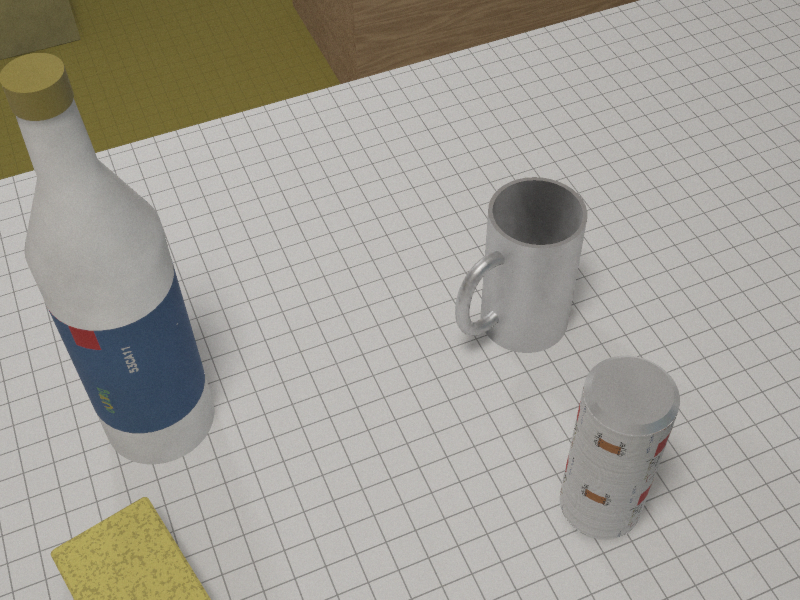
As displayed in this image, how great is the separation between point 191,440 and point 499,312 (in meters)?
0.23

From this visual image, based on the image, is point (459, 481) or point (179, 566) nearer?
point (179, 566)

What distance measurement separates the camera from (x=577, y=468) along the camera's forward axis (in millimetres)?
600

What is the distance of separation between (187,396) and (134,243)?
142mm

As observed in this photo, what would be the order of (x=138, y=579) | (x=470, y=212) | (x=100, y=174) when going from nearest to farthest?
(x=100, y=174), (x=138, y=579), (x=470, y=212)

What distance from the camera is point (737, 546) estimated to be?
64.0 centimetres

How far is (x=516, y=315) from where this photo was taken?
70.7cm

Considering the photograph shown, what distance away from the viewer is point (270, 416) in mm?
707

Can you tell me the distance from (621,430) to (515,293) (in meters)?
0.17

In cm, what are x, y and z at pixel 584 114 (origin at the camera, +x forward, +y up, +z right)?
(90.4, 16.7, 16.6)

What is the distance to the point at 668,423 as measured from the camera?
1.791 feet

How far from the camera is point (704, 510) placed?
65.6 centimetres

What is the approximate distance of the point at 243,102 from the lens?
2039mm

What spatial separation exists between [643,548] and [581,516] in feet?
0.16

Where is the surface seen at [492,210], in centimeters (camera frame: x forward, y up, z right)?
(67.2, 6.0, 6.2)

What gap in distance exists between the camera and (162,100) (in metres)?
2.05

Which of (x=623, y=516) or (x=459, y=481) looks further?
(x=459, y=481)

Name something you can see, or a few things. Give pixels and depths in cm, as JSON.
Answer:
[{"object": "can", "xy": [617, 445], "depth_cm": 55.4}, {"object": "mug", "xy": [526, 271], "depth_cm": 66.9}]
